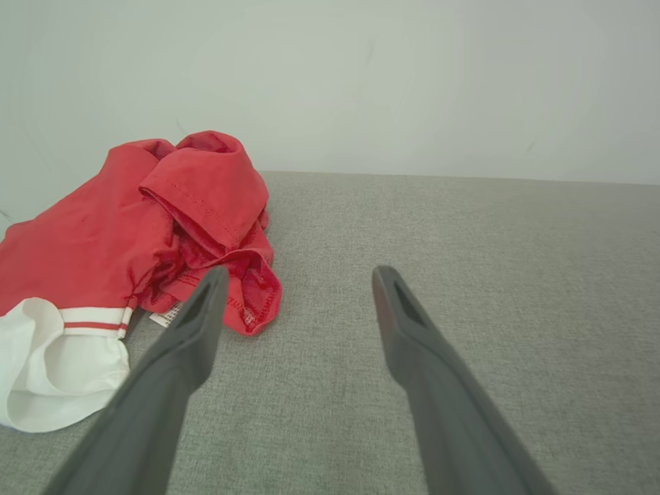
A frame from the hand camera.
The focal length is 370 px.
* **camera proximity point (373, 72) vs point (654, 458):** point (654, 458)
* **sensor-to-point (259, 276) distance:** 9.8 inches
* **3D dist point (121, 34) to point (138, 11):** 1.8 inches
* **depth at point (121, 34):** 22.1 inches
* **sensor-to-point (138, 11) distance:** 21.5 inches
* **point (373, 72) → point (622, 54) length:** 13.7 inches
